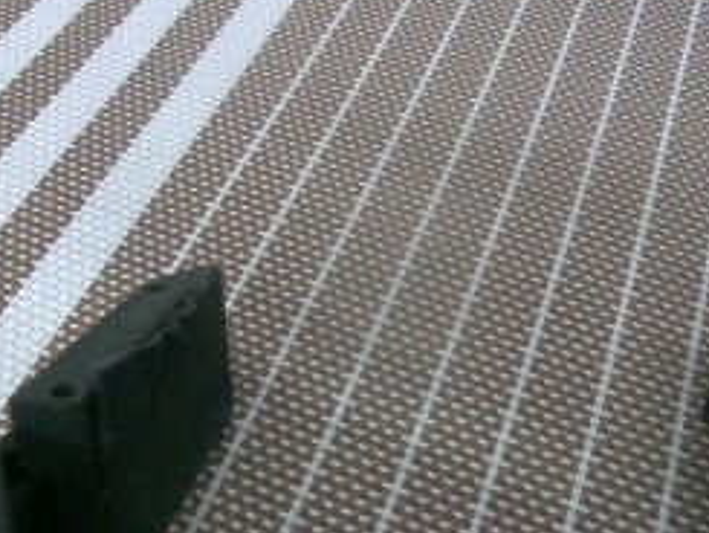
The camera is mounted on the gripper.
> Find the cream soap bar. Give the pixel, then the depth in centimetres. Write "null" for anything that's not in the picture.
null
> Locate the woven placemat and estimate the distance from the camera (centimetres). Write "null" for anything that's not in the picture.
(499, 140), 12.5 cm
